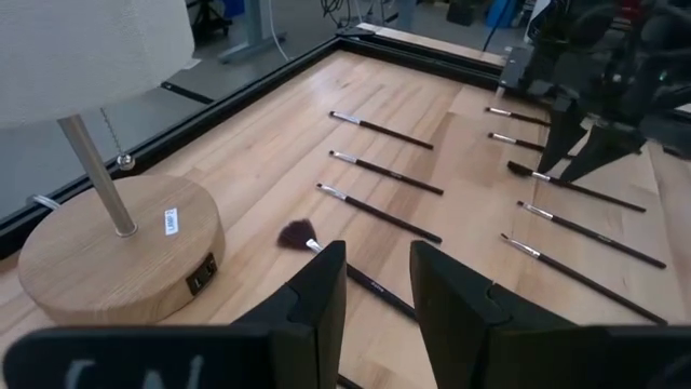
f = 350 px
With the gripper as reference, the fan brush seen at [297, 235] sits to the left.
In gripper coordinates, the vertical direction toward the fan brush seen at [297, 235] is down.
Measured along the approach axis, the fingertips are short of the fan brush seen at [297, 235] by 193mm.
